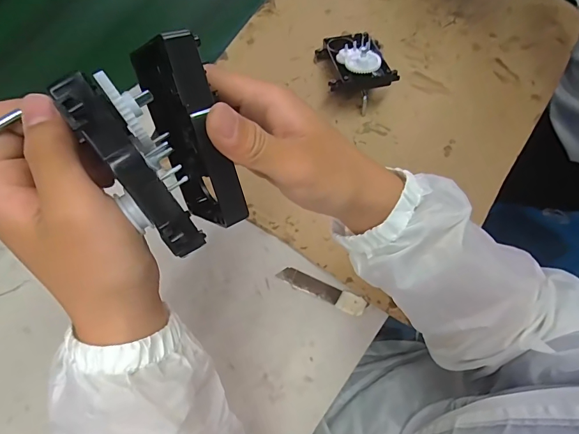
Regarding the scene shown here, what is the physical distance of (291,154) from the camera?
0.216 meters

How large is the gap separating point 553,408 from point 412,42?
0.469m

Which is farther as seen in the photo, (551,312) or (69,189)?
(551,312)

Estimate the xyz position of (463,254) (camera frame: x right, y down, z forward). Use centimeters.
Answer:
(12.1, 2.6, 27.2)

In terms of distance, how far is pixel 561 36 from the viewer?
1.801ft

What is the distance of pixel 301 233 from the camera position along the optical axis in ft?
1.452

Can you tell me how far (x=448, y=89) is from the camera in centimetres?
51.0

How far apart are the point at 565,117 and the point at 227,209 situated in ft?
2.136

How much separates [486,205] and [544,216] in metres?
0.447

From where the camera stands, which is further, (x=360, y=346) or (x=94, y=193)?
(x=360, y=346)

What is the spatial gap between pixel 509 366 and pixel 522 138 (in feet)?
1.001

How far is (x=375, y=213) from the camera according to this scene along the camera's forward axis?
263 mm

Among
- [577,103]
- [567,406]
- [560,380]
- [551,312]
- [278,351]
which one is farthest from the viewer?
[577,103]

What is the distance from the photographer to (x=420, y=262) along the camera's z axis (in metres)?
0.270

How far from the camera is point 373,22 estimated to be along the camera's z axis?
0.547 metres

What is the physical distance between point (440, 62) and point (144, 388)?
1.683ft

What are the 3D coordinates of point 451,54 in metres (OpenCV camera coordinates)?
(0.219, -0.220, 0.528)

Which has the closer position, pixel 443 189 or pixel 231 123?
pixel 231 123

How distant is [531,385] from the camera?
0.883 feet

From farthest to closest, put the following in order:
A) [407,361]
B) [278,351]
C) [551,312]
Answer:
[407,361] > [278,351] > [551,312]

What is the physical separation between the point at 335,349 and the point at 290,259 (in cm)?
10.5

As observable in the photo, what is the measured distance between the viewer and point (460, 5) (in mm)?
561

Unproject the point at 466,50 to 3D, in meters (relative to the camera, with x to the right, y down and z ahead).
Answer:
(0.242, -0.228, 0.531)
